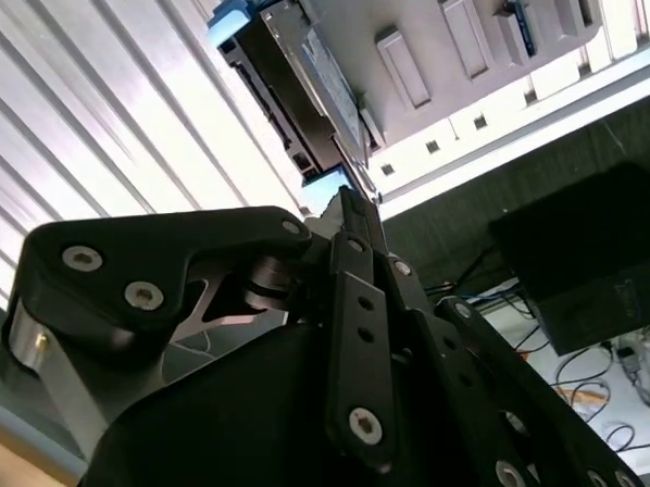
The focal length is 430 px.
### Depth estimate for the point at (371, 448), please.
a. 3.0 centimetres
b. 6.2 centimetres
b. 6.2 centimetres

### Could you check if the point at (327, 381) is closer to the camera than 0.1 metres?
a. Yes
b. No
a. Yes

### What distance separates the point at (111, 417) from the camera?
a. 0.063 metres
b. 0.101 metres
a. 0.063 metres

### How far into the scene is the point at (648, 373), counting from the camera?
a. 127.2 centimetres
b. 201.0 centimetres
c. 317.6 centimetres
a. 127.2 centimetres

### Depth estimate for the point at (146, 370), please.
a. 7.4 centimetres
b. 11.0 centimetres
a. 7.4 centimetres

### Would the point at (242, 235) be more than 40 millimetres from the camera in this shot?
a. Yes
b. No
a. Yes

